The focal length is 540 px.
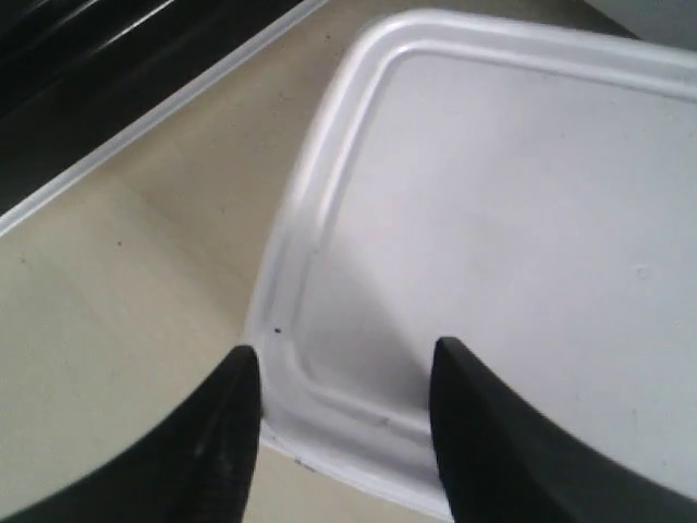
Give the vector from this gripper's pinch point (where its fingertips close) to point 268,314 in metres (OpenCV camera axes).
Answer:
(-0.021, -0.015, 0.011)

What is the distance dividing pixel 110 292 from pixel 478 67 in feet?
0.494

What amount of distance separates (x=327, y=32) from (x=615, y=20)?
4.80 inches

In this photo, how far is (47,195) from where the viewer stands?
0.214m

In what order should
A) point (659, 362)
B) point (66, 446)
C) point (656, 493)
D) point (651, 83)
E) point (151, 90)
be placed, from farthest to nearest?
point (151, 90) > point (66, 446) > point (651, 83) > point (659, 362) > point (656, 493)

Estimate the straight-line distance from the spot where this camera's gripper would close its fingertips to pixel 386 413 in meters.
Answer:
0.011

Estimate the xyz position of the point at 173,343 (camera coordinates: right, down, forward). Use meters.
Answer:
(-0.062, 0.038, 0.194)

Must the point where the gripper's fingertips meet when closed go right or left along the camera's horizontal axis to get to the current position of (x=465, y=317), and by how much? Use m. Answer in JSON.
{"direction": "right", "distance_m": 0.028}

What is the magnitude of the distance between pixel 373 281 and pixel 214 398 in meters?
0.056

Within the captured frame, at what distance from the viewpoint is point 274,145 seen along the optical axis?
22.0 centimetres

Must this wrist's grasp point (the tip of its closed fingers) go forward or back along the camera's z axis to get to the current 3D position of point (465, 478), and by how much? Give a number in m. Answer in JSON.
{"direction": "back", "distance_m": 0.025}

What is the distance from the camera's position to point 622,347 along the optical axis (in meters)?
0.129

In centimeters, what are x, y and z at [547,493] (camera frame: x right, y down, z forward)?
(2.4, 3.0, 6.4)

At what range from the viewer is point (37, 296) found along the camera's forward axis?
0.660 ft

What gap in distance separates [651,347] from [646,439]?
0.070 feet

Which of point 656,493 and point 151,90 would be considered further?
point 151,90

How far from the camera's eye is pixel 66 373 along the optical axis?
192 mm

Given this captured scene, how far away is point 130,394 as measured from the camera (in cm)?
18.9

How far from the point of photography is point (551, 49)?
154mm

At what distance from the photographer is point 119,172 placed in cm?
21.7

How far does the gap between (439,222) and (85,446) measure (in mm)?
142

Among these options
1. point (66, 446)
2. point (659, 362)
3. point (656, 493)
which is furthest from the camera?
point (66, 446)

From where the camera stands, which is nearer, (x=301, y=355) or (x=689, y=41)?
(x=301, y=355)

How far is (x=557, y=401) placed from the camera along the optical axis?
0.413ft

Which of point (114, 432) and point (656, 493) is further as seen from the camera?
point (114, 432)

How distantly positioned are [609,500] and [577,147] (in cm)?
10.5

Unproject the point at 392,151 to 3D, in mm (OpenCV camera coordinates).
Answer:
(13, -24, 148)
